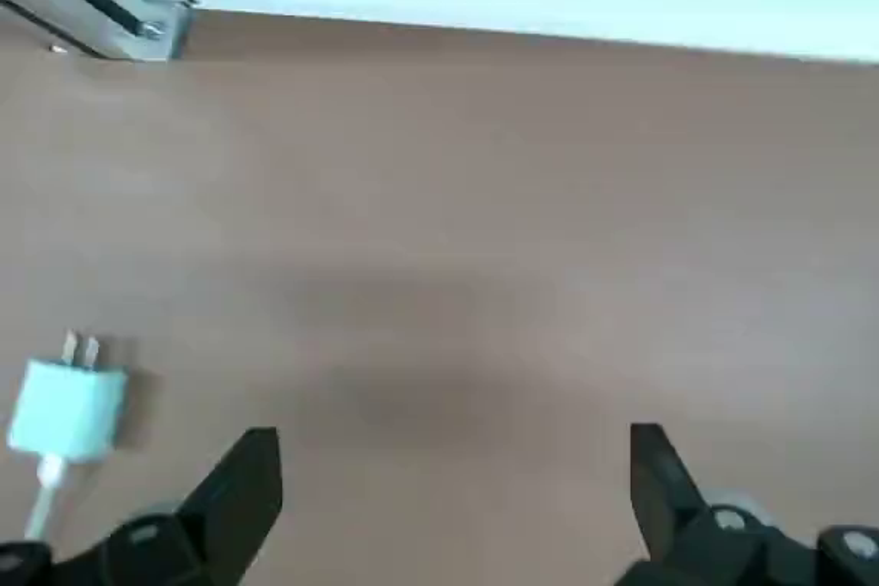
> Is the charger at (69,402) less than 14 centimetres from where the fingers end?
No.
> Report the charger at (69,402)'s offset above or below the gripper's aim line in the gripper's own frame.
Down 5.6 centimetres.
